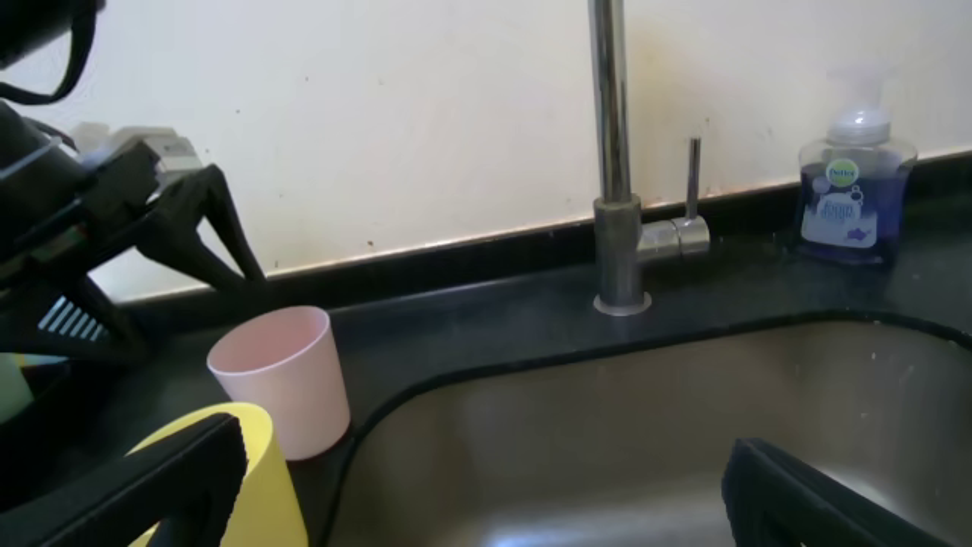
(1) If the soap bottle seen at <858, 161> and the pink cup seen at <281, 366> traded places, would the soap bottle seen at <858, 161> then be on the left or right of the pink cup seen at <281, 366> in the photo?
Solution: left
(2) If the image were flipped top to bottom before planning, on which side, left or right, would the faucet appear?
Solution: right
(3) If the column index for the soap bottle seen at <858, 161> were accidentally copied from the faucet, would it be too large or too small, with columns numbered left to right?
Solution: too small
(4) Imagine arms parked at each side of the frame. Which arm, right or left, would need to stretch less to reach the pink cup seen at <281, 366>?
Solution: left
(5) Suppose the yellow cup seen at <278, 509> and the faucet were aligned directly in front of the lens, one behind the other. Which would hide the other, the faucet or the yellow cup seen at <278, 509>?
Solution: the yellow cup
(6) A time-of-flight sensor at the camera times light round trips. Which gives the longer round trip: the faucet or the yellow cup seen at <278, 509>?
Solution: the faucet
